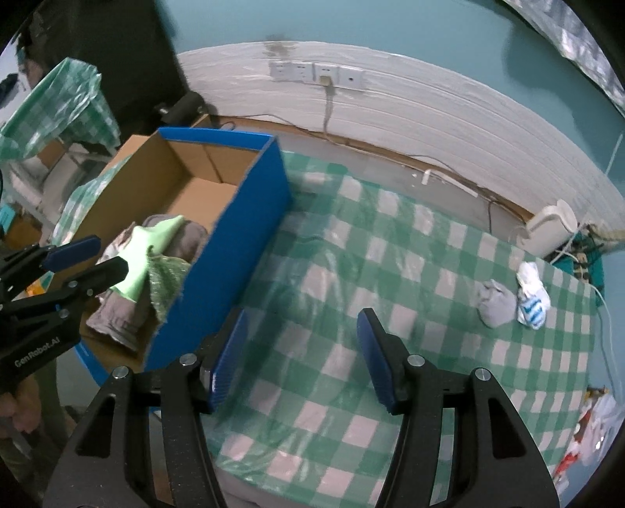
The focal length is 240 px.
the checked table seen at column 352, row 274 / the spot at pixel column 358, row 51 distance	67.3 cm
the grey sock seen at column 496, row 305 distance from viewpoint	20.8 cm
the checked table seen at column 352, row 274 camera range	27.2 cm
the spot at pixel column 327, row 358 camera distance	23.8 cm
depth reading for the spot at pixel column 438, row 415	4.8 cm
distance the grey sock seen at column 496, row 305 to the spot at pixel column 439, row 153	69.2 cm
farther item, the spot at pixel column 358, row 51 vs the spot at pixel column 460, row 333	the spot at pixel column 358, row 51
